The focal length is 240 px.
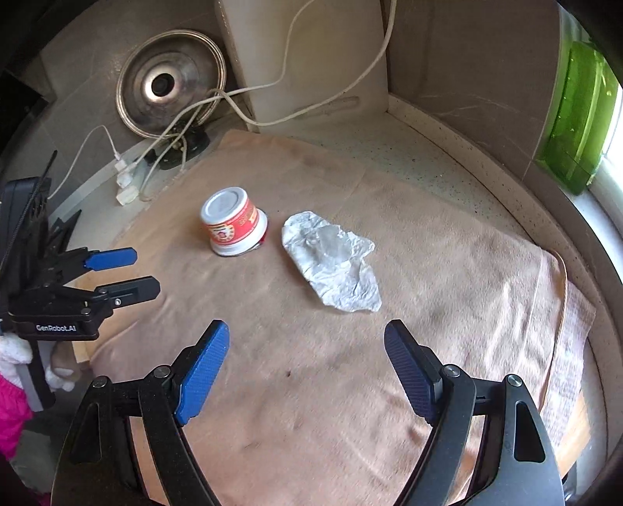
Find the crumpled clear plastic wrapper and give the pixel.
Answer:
[332, 260]

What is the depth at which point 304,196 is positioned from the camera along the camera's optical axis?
28.5 cm

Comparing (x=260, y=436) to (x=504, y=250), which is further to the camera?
(x=504, y=250)

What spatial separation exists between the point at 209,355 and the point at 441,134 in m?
0.424

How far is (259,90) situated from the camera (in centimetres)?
31.9

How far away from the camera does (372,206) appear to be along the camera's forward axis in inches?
10.28

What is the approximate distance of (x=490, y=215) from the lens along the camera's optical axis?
0.244m

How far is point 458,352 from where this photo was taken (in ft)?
0.504

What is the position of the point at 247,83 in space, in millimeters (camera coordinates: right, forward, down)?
(-102, 306, -286)

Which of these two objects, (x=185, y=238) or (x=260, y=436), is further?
(x=185, y=238)

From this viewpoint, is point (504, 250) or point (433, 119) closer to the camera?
point (504, 250)

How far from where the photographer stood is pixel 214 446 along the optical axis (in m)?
0.138

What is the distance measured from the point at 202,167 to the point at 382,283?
347mm

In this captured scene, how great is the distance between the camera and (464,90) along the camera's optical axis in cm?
22.6

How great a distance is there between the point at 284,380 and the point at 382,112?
1.643 ft

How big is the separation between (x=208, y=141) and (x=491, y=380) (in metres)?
0.597

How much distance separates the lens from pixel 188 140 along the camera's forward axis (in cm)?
42.8

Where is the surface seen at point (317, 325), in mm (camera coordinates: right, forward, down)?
(7, 197, 56)
